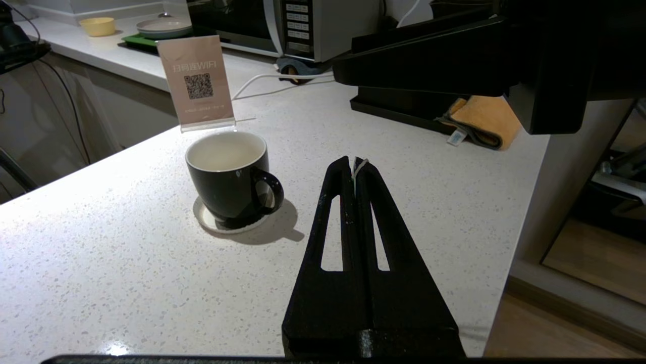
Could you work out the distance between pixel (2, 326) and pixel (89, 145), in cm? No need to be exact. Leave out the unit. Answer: 151
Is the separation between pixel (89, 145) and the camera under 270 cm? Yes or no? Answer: Yes
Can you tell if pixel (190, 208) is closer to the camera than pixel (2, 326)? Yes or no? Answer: No
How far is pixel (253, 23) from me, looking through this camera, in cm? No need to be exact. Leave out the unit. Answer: 86
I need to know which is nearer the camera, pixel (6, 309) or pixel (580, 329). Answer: pixel (6, 309)
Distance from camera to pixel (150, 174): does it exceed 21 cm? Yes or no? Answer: Yes
